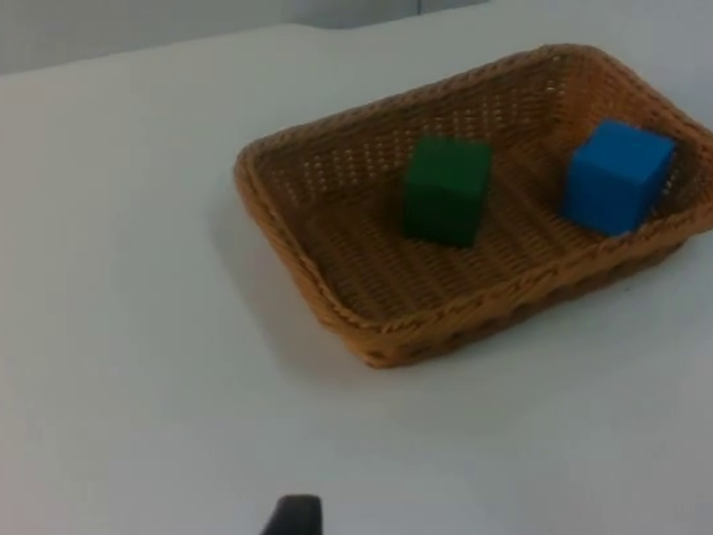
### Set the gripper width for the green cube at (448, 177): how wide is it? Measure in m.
Looks like 0.051 meters.

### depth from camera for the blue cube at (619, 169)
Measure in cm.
That's 50.4 centimeters.

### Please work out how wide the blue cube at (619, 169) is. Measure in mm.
Roughly 65 millimeters.

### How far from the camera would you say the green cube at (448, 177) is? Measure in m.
Roughly 0.505 meters from the viewpoint.

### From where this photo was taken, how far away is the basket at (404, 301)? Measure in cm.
About 50.6 centimeters from the camera.

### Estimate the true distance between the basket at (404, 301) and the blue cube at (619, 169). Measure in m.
My estimate is 0.156 meters.

